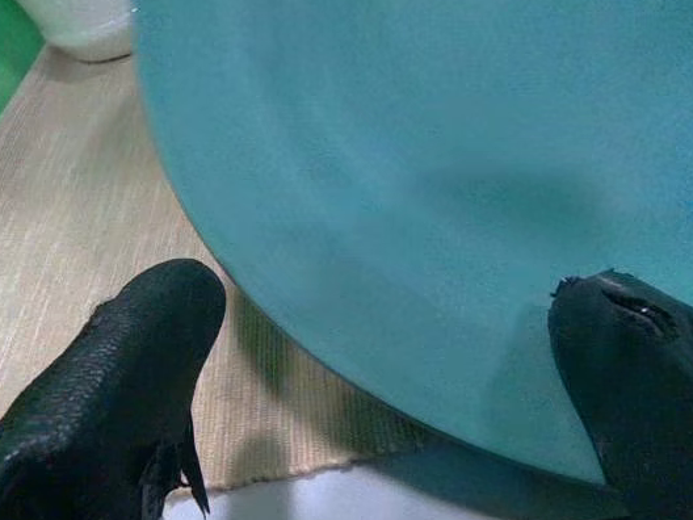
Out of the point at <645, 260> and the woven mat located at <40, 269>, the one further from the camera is the woven mat located at <40, 269>.
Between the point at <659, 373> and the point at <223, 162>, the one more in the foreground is the point at <659, 373>.
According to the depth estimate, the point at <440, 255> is twelve centimetres from the camera.
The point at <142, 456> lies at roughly seven centimetres from the camera.
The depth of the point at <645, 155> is twelve centimetres.
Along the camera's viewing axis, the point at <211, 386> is thirteen centimetres out.
